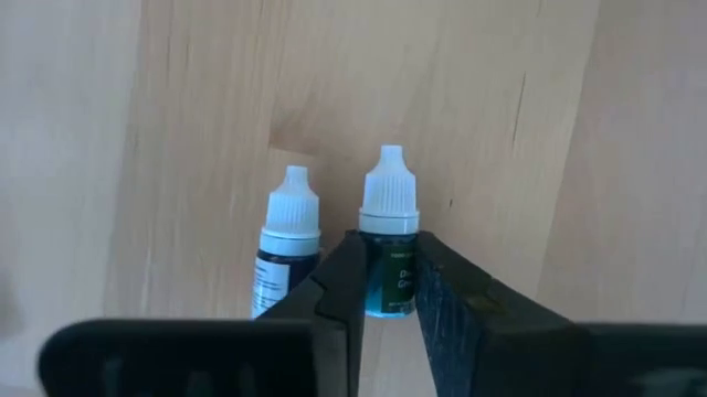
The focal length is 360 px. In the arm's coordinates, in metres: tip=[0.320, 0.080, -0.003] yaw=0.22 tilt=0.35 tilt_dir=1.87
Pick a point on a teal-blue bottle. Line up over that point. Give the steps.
Teal-blue bottle: pixel (389, 248)
Spot straight below the gripper: (386, 260)
Offset right in the image ≈ 0.000 m
Offset up in the image ≈ 0.005 m
Image right, in the arm's axes = (cos(yaw), sin(yaw)) = (cos(0.22), sin(0.22)) = (0.976, 0.218)
Image up, in the arm's axes = (-sin(yaw), cos(yaw)) = (-0.218, 0.976)
Move = offset right × image right + offset up × image up = 0.000 × (0.976, 0.218) + 0.005 × (-0.218, 0.976) = (-0.001, 0.005) m
New position = tip + move = (0.320, 0.080) + (-0.001, 0.005) = (0.319, 0.085) m
Length of the move = √((-0.001)² + 0.005²) = 0.005 m
Lined up before the move (within 0.02 m)? 0.005 < 0.02, so yes
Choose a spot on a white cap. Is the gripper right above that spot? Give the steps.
White cap: pixel (286, 248)
Spot straight below the gripper: (386, 260)
Offset right in the image ≈ -0.029 m
Offset up in the image ≈ 0.004 m
Image right, in the arm's axes = (cos(yaw), sin(yaw)) = (cos(0.22), sin(0.22)) = (0.976, 0.218)
Image up, in the arm's axes = (-sin(yaw), cos(yaw)) = (-0.218, 0.976)
Move = offset right × image right + offset up × image up = -0.029 × (0.976, 0.218) + 0.004 × (-0.218, 0.976) = (-0.029, -0.002) m
New position = tip + move = (0.320, 0.080) + (-0.029, -0.002) = (0.291, 0.078) m
Length of the move = √((-0.029)² + (-0.002)²) = 0.029 m
Lined up (within 0.02 m)? 0.029 ≥ 0.02, so no
